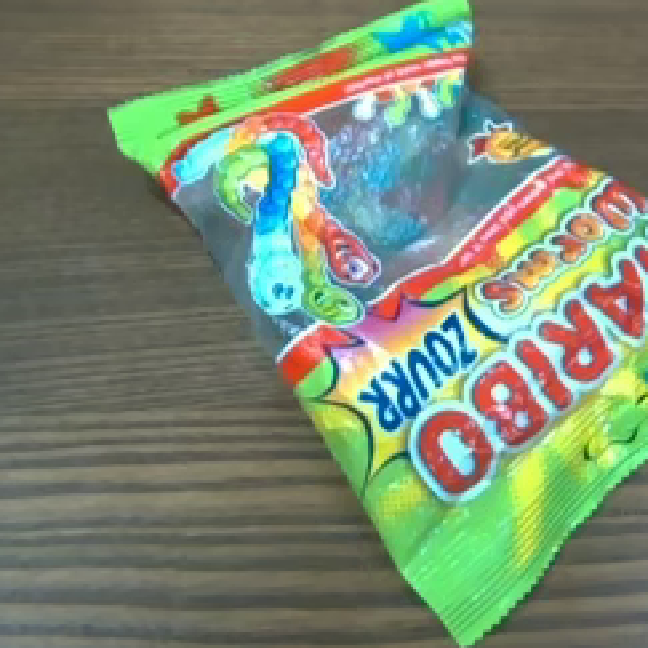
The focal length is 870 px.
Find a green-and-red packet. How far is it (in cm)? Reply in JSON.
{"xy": [505, 321], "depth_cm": 24.1}
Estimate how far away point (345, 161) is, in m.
0.268
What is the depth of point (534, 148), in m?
0.281
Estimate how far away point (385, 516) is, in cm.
22.5
